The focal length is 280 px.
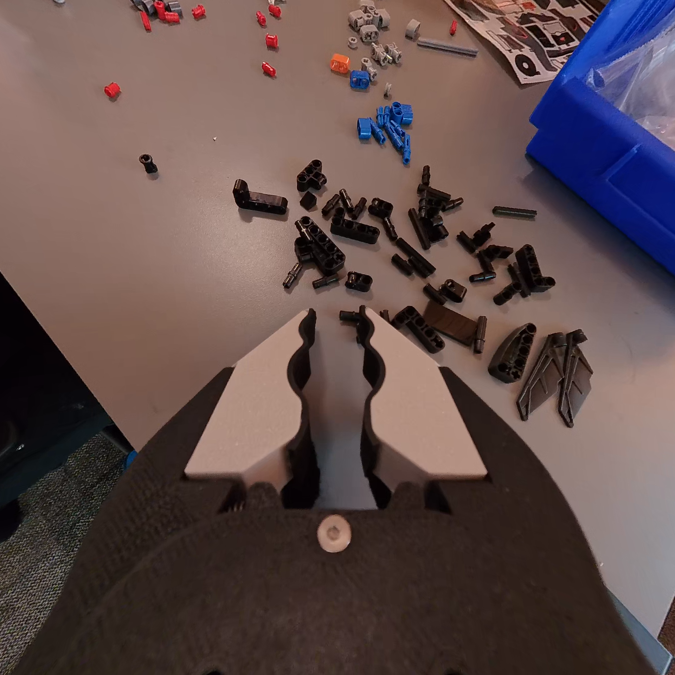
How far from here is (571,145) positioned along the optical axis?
18.8 cm

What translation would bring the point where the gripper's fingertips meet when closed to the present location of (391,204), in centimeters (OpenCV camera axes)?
(3.5, -7.2, 3.3)

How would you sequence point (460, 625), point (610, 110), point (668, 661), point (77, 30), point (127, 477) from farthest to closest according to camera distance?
point (77, 30), point (610, 110), point (668, 661), point (127, 477), point (460, 625)

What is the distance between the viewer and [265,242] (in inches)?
6.93

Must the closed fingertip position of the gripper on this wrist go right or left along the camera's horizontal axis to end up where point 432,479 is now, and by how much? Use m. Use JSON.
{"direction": "right", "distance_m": 0.021}

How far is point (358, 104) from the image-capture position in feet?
0.73

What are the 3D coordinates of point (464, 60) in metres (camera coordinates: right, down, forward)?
(0.115, -0.250, 0.255)

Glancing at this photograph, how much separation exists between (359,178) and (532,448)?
20.0 cm

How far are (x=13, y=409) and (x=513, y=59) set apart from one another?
0.57 m

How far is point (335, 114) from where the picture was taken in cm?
21.6

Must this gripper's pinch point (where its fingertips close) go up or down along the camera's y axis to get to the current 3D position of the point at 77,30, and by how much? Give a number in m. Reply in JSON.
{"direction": "up", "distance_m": 0.216}

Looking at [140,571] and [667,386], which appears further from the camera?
[667,386]

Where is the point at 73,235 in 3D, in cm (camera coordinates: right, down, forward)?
(-15.2, -5.9, 16.2)

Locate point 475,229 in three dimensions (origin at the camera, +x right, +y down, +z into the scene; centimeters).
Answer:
(9.6, -7.5, 19.7)

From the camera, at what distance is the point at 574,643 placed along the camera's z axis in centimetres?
3.9

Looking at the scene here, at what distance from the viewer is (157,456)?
0.07m

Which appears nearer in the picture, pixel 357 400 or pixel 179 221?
pixel 357 400

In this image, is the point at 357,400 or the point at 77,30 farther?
the point at 77,30

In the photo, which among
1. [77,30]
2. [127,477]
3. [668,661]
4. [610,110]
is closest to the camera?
[127,477]

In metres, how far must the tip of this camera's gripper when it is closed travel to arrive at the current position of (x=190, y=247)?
0.10

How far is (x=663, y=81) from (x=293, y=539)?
1.019 ft

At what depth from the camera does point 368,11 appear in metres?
0.25

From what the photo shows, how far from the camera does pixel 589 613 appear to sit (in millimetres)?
44

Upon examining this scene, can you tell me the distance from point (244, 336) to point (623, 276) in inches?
10.16

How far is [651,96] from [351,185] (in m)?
0.20

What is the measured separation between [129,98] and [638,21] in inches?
13.31

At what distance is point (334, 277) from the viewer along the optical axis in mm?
168
